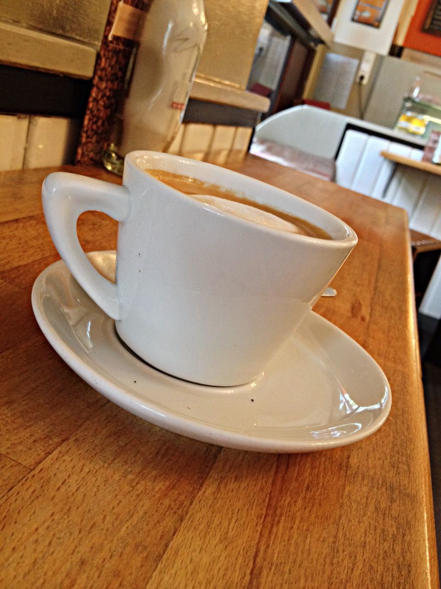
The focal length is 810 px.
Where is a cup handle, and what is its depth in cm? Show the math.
Location: (64, 228)
Opposite edges: (71, 174), (112, 318)
Span in pixels = √((112 − 71)² + (318 − 174)²) = 150 px
Real span ≈ 5.9 cm
Depth = focal length × real span / span in pixels = 810 × 5.9 / 150 = 31.9 cm
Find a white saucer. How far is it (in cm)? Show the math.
Location: (228, 417)
Opposite edges: (43, 332), (381, 420)
Span in pixels = √((381 − 43)² + (420 − 332)²) = 349 px
Real span ≈ 14.2 cm
Depth = focal length × real span / span in pixels = 810 × 14.2 / 349 = 33.0 cm
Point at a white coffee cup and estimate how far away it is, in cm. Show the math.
Location: (197, 267)
Opposite edges: (44, 210), (310, 309)
Span in pixels = √((310 − 44)² + (309 − 210)²) = 284 px
Real span ≈ 11.0 cm
Depth = focal length × real span / span in pixels = 810 × 11.0 / 284 = 31.4 cm
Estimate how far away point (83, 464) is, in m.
0.281
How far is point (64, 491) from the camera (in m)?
0.269
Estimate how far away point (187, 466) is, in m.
0.298
